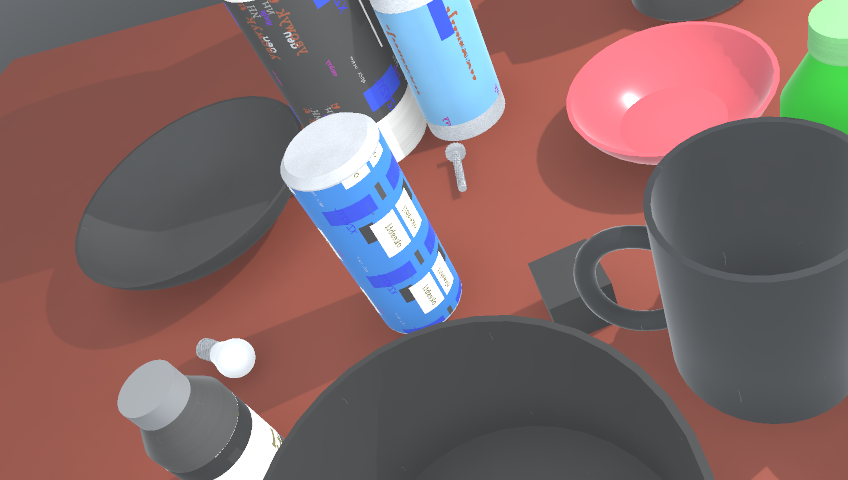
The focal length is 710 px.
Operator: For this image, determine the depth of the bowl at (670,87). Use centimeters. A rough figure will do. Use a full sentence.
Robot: Relative to the camera, the bowl at (670,87) sits at a depth of 47 cm.
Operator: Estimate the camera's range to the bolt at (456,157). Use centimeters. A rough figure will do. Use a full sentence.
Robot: The image puts the bolt at (456,157) at a depth of 50 cm.
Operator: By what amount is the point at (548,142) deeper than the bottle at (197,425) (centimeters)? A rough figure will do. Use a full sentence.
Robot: Taking the bottle at (197,425) as the reference, the point at (548,142) is farther away by 15 cm.
